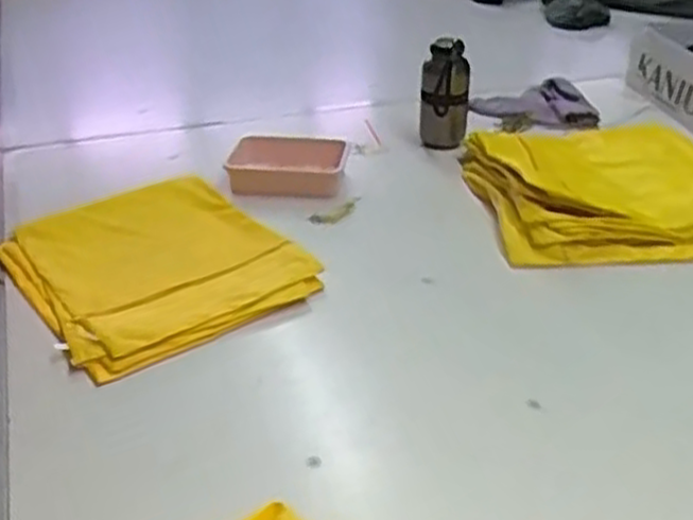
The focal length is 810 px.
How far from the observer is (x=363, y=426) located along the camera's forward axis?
73.4 centimetres

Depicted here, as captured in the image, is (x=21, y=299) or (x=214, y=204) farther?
(x=214, y=204)

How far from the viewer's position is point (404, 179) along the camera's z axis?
1.233 m

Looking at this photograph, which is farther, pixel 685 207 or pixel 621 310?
pixel 685 207

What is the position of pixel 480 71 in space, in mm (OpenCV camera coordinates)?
(353, -498, 2143)

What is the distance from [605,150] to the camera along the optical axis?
124.3 centimetres

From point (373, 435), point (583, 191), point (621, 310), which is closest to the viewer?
point (373, 435)

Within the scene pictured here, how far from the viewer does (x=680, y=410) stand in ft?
2.533

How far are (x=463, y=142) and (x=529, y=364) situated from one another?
585 mm

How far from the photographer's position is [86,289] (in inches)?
37.30

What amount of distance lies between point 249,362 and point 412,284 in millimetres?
233

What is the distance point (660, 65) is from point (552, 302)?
2.641 feet

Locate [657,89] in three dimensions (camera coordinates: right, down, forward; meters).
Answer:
(0.586, -0.321, 1.527)

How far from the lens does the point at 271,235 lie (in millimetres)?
1024

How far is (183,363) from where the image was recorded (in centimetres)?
82.7

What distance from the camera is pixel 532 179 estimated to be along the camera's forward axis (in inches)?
40.77

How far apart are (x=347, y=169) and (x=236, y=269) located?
1.091 feet

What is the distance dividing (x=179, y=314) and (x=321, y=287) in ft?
0.543

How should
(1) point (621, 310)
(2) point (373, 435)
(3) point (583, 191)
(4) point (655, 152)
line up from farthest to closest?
(4) point (655, 152)
(3) point (583, 191)
(1) point (621, 310)
(2) point (373, 435)

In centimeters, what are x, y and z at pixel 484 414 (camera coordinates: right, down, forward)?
(12.6, 14.1, 74.1)

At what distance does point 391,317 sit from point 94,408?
31.6cm

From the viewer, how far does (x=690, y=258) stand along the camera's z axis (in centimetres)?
100.6
